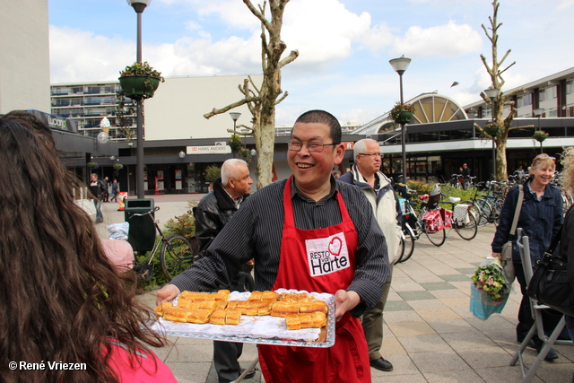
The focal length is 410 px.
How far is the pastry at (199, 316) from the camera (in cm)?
173.2
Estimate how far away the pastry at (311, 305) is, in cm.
174.1
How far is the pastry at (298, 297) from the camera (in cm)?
185.4
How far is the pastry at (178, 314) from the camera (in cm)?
172.8
